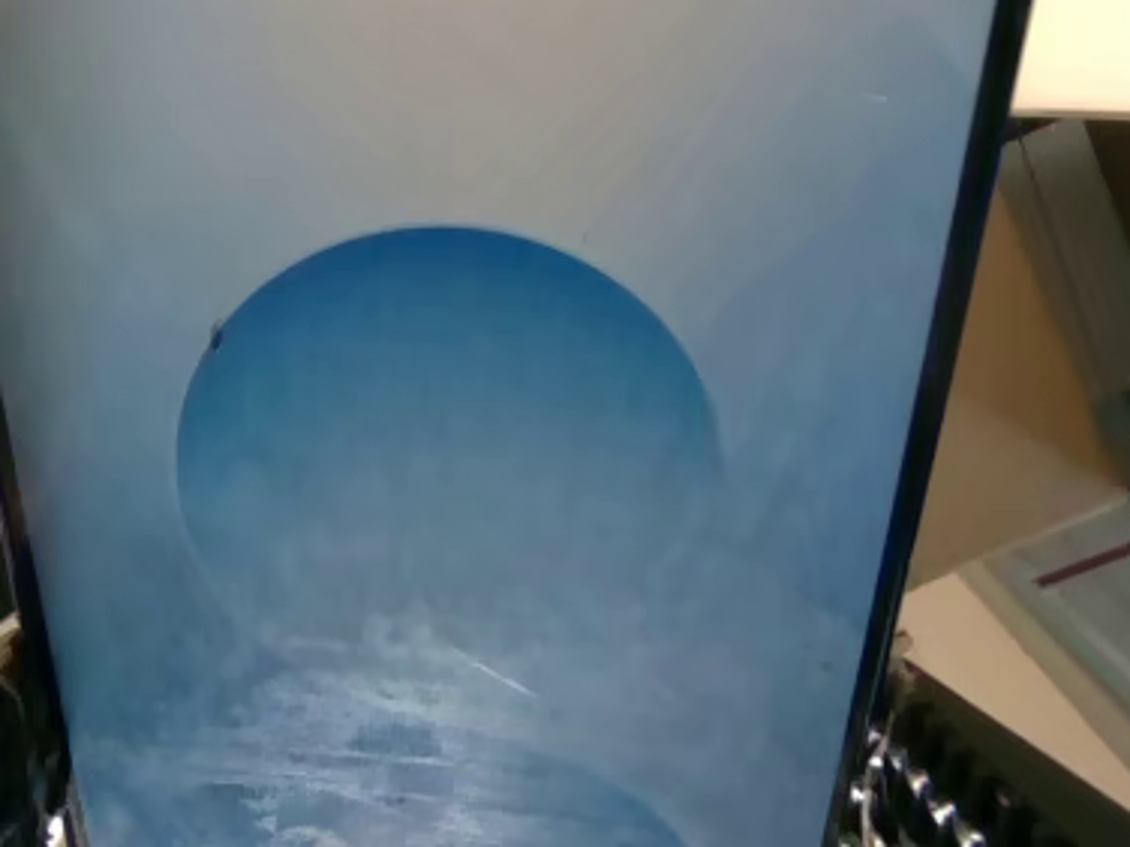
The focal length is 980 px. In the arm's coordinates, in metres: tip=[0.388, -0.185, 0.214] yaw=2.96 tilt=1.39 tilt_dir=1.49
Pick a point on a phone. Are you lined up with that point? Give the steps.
Phone: pixel (464, 127)
Where the gripper would land, going straight down: (453, 700)
Error right in the picture ≈ 0.026 m
Error up in the picture ≈ 0.011 m
Picture right, in the arm's axes = (cos(yaw), sin(yaw)) = (cos(2.96), sin(2.96)) = (-0.984, 0.181)
Picture up, in the arm's axes = (-sin(yaw), cos(yaw)) = (-0.181, -0.984)
Move = error right · picture right + error up · picture up = 0.026 · (-0.984, 0.181) + 0.011 · (-0.181, -0.984) = (-0.028, -0.006) m
New position = tip + move = (0.388, -0.185) + (-0.028, -0.006) = (0.360, -0.191) m
Distance to move = √((-0.028)² + (-0.006)²) = 0.029 m
Lined up (within 0.02 m)? 0.029 ≥ 0.02, so no
